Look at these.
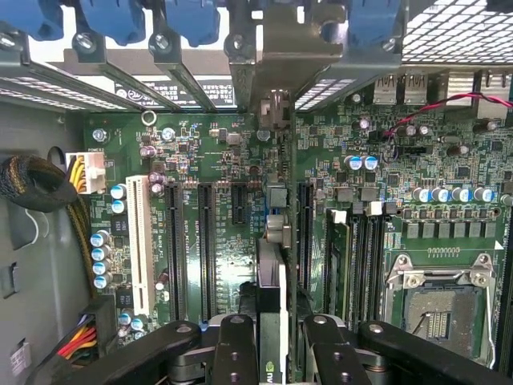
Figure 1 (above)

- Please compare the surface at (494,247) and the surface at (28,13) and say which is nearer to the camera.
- the surface at (28,13)
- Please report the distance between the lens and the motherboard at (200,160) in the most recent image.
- about 19.6 cm
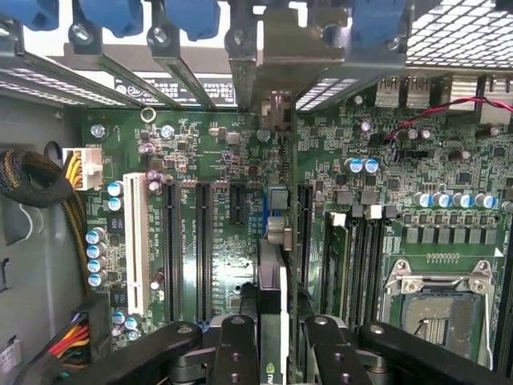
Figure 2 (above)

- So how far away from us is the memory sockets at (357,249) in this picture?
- about 20.3 cm
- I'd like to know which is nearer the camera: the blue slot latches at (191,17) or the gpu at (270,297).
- the blue slot latches
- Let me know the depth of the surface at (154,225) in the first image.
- about 19.9 cm
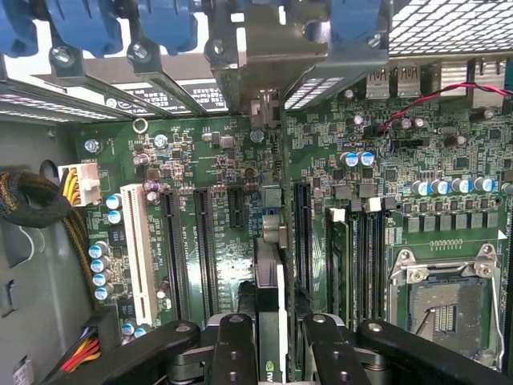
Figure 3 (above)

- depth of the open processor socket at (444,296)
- about 20.9 cm
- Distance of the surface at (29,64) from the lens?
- about 8.3 cm
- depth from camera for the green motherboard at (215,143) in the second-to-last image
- about 19.2 cm
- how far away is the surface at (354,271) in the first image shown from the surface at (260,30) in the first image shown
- about 16.8 cm
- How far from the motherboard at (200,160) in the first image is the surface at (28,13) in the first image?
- about 12.7 cm
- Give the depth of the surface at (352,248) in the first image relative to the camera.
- about 20.5 cm
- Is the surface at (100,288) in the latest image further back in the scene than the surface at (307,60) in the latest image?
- yes
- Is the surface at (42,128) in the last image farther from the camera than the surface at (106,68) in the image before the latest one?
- yes
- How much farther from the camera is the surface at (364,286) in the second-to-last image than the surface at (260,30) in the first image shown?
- 12.3 cm
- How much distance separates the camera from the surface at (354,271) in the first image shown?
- about 20.8 cm
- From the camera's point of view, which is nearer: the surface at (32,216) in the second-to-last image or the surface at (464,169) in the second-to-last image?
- the surface at (32,216) in the second-to-last image
